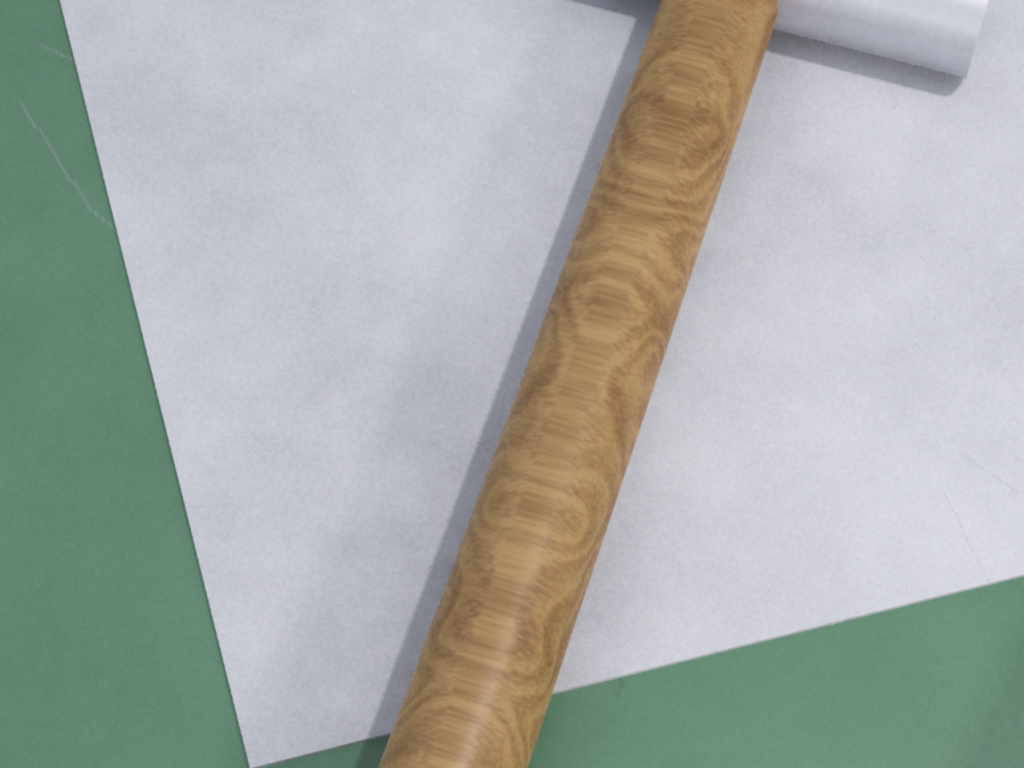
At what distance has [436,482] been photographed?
1.553 ft

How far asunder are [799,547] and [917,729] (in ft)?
0.14

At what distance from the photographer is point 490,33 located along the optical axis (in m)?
0.54

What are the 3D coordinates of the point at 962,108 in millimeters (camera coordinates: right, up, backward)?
(98, 60, -528)

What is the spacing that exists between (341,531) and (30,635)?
0.06 meters

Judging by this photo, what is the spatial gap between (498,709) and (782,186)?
0.15 meters

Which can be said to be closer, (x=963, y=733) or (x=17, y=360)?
(x=963, y=733)

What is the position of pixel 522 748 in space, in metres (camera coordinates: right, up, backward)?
(0.002, -0.064, -0.423)

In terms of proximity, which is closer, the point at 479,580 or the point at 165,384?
the point at 479,580

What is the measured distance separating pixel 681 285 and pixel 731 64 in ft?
0.17

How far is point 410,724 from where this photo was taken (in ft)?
1.38

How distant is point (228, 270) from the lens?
1.637 ft

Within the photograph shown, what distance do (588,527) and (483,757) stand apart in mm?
51

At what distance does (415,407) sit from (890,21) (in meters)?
0.13

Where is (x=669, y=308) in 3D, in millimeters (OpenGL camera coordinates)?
(31, 15, -474)

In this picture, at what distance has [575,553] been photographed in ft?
1.45

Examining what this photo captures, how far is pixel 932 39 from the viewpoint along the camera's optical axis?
0.52 metres

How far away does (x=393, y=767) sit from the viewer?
41.7cm

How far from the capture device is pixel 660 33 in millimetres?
508

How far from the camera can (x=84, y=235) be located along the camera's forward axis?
504mm

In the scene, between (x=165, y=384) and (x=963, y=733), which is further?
(x=165, y=384)
